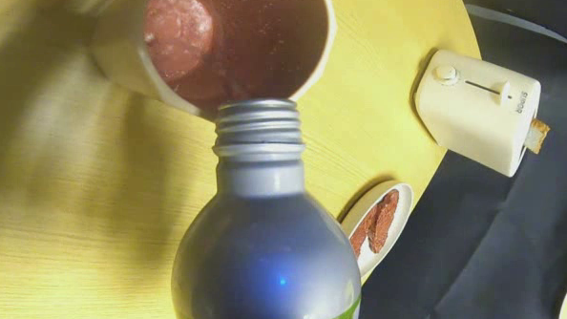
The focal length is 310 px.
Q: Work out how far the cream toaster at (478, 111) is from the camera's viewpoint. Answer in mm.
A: ~374 mm
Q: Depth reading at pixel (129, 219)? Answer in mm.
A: ~252 mm
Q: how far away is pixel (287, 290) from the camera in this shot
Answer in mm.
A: ~73 mm
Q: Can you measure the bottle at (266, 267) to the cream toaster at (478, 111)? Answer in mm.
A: ~423 mm
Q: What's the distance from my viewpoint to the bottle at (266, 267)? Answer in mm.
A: ~75 mm
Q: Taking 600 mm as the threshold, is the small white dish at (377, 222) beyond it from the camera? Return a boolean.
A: False
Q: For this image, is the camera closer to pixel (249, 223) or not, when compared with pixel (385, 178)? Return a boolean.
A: True
